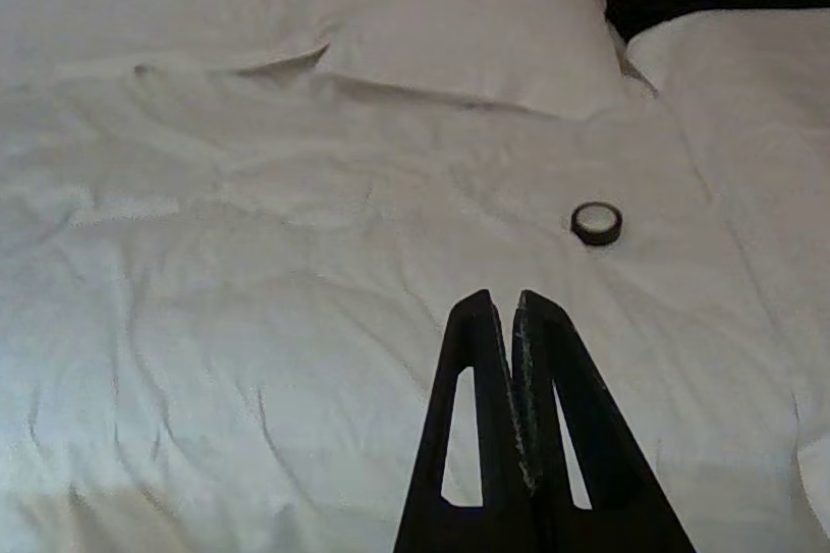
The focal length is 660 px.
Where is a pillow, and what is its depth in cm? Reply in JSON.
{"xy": [490, 36], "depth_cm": 88.5}
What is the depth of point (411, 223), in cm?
71.3
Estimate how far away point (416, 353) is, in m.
0.576
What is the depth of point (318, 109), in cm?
90.2
